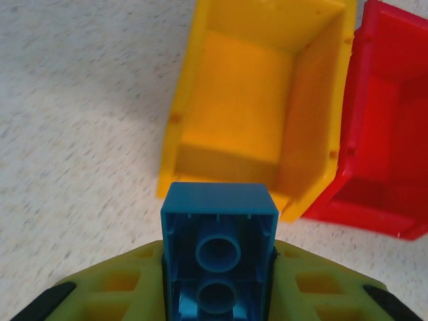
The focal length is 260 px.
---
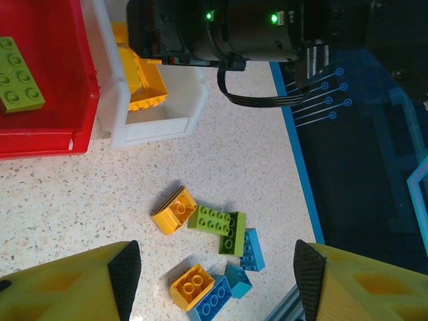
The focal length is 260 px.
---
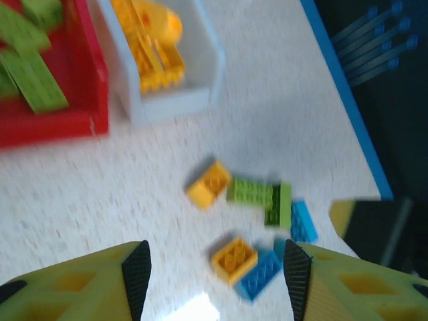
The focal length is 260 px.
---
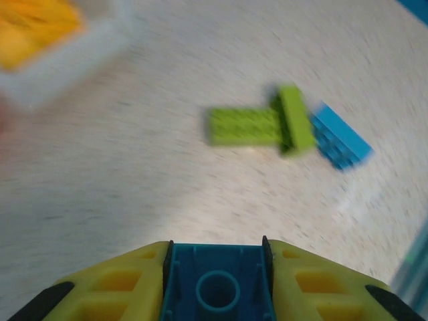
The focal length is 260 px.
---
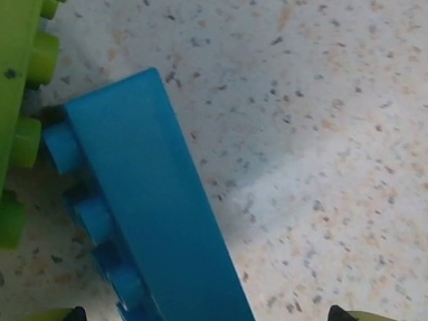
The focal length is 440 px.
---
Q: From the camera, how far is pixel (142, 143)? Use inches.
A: 3.3 inches.
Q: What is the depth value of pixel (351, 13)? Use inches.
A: 5.8 inches.
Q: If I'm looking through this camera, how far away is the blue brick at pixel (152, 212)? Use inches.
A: 3.3 inches.
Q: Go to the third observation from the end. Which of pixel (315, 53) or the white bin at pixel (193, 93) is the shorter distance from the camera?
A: The white bin at pixel (193, 93).
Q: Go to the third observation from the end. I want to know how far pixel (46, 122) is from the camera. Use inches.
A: 8.8 inches.
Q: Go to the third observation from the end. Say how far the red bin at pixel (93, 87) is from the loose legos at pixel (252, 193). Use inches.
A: 8.8 inches.
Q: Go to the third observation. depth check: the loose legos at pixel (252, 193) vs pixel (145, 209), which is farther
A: The loose legos at pixel (252, 193).
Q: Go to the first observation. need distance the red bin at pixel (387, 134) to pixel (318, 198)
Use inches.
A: 5.7 inches.
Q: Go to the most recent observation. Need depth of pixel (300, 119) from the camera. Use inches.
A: 5.5 inches.
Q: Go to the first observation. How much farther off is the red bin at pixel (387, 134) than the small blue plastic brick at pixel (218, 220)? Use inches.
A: 8.1 inches.
